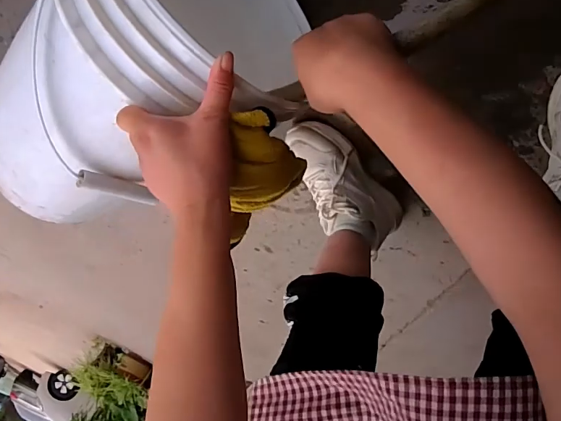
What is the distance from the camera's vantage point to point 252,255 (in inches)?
42.96

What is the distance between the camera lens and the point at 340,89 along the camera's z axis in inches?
10.37

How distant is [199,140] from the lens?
314 mm

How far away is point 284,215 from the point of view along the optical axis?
93.0 cm

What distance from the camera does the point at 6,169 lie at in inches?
17.96

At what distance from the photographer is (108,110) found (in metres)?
0.399

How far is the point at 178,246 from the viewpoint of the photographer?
302mm
